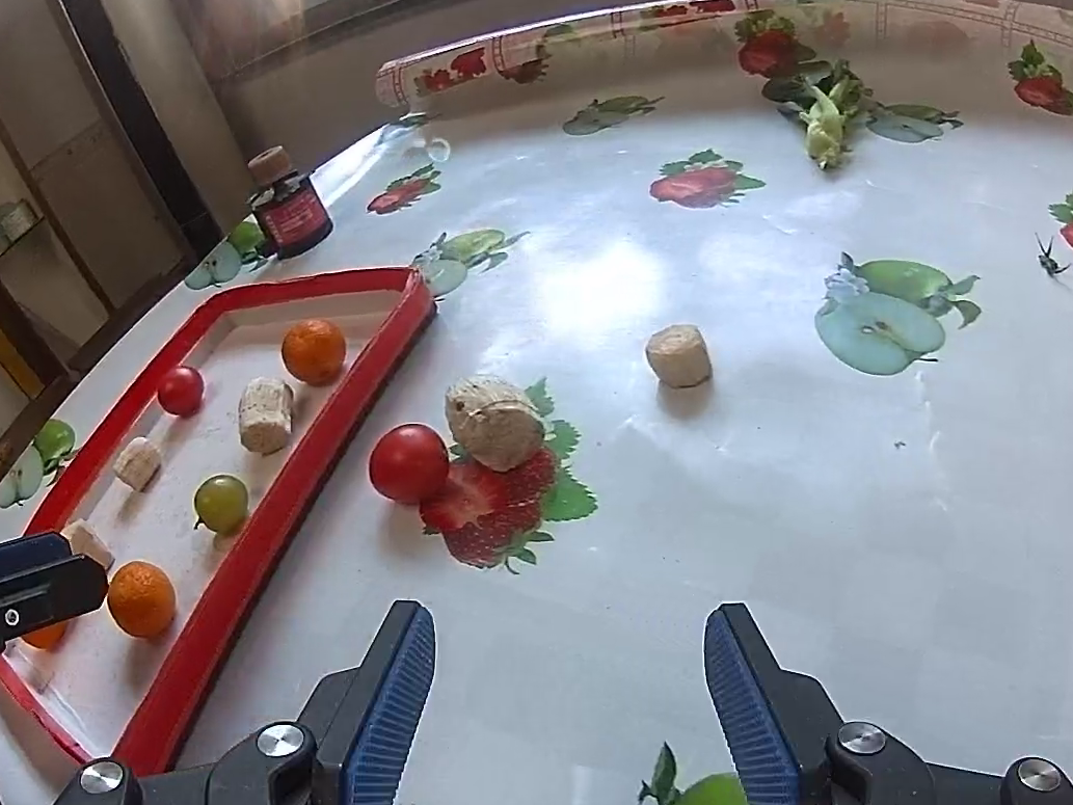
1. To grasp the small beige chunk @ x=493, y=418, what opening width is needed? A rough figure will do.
Looks like 0.03 meters.
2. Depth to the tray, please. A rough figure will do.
Depth: 0.23 meters.
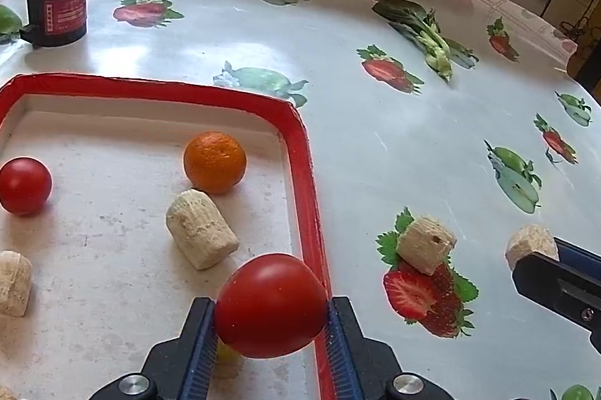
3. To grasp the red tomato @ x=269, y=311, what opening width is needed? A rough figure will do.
Looks like 0.03 meters.
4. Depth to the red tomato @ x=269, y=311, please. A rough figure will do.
Depth: 0.11 meters.
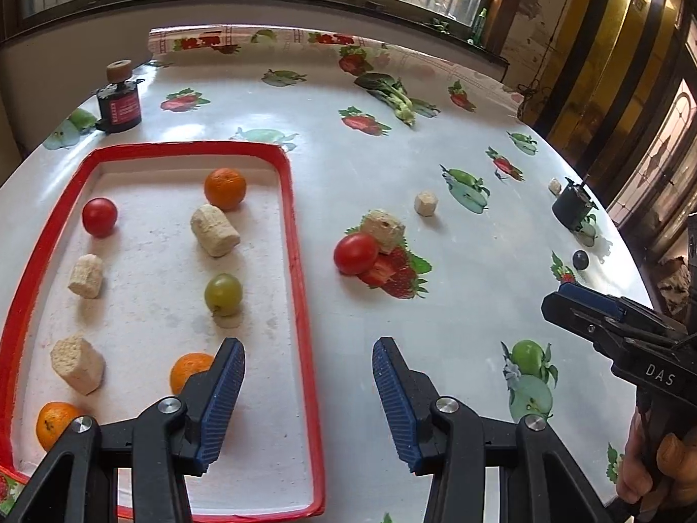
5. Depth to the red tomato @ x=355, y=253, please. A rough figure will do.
Depth: 0.23 meters.
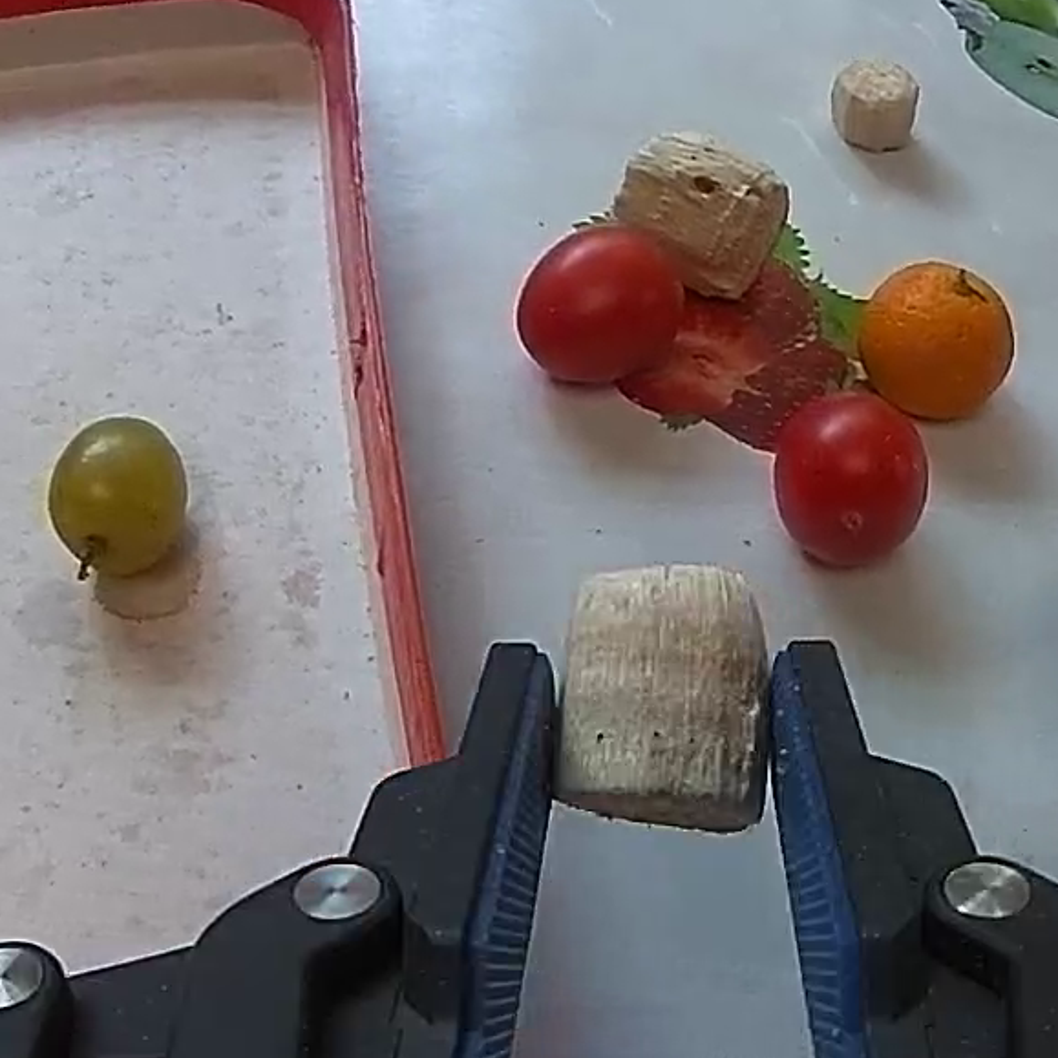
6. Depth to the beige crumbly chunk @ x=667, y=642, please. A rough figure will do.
Depth: 0.12 meters.
